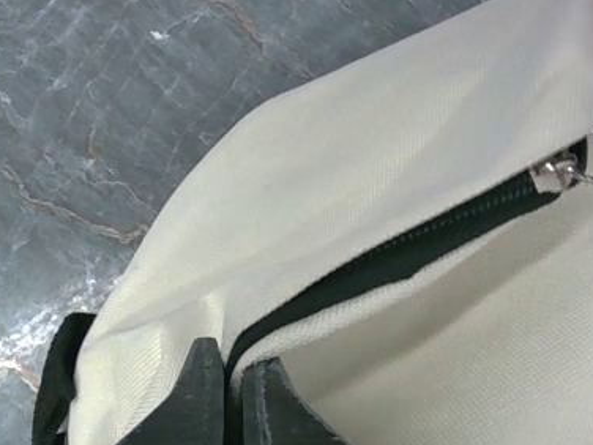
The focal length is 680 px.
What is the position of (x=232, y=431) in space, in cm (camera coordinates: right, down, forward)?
(-0.9, 3.0, 9.5)

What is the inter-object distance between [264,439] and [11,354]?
181 mm

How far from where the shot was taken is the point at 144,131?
0.26m

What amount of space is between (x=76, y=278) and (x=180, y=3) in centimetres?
11.7

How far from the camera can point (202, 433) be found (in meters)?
0.09

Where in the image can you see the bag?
(557,352)

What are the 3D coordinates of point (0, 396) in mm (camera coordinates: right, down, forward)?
(-106, 63, 233)

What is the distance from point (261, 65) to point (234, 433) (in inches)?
7.87

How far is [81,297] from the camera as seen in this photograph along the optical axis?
24.5cm

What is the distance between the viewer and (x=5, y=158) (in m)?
0.26

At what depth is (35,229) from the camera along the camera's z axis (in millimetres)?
250

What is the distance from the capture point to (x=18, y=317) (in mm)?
241

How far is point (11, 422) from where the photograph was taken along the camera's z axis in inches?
9.12

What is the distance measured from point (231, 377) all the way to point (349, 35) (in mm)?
194

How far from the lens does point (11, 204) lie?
0.825 ft
